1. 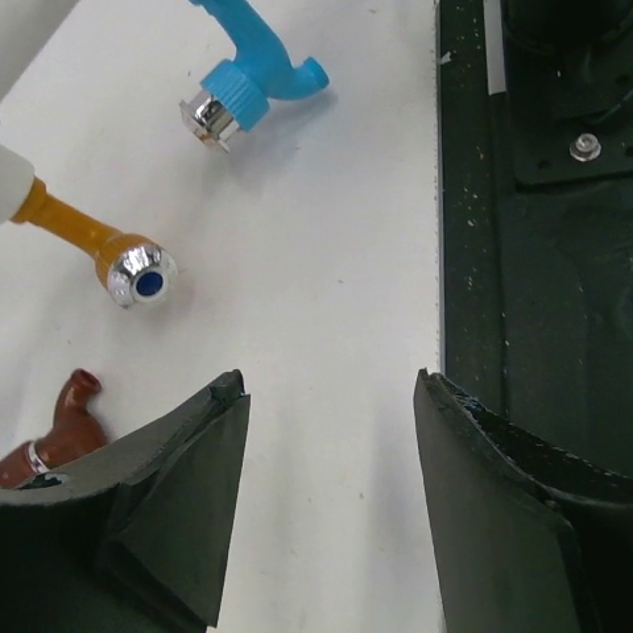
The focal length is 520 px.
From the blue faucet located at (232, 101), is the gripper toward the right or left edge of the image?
right
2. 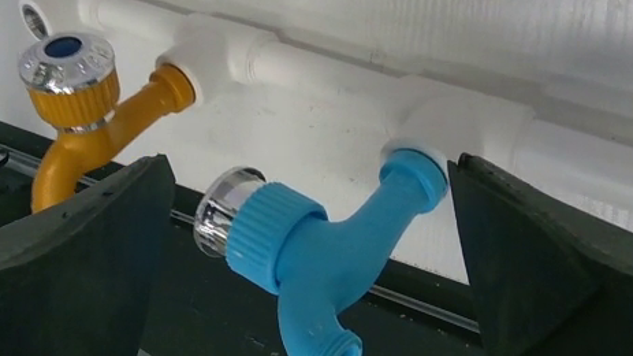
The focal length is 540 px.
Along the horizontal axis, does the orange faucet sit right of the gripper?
no
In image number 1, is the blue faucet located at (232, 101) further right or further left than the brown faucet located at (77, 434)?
right
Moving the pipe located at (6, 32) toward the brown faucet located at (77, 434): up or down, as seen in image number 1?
down
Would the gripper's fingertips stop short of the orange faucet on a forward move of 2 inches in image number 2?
yes
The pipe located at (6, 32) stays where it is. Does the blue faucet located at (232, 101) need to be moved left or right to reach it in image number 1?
left
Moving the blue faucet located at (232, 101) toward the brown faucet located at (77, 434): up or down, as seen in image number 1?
down
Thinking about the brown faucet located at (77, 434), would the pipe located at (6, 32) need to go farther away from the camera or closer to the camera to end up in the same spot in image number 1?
farther
